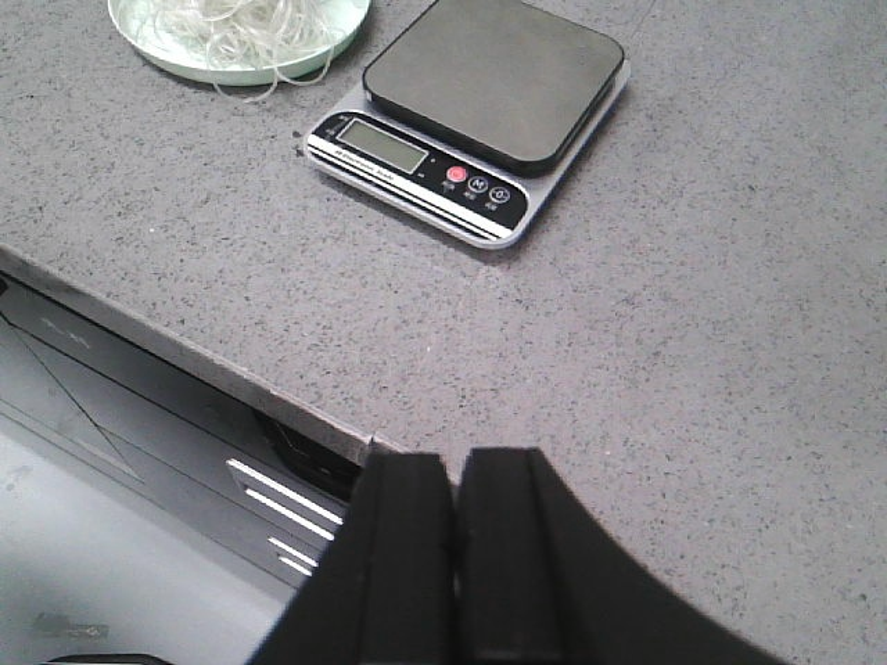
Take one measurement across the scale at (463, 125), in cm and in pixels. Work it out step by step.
Real size ≈ 14.1 cm
Edges: (387, 50), (566, 171)
Size in the image = √((566 − 387)² + (171 − 50)²) = 216 px
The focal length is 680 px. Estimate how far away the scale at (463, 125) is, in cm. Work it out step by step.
Distance from the camera = focal length × real size ÷ size in the image = 680 × 14.1 ÷ 216 = 44.4 cm
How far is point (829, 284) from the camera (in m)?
0.409
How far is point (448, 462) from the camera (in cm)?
33.2
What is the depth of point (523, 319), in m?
0.380
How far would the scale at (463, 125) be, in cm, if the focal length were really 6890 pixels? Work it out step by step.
Distance from the camera = focal length × real size ÷ size in the image = 6890 × 14.1 ÷ 216 = 449.8 cm
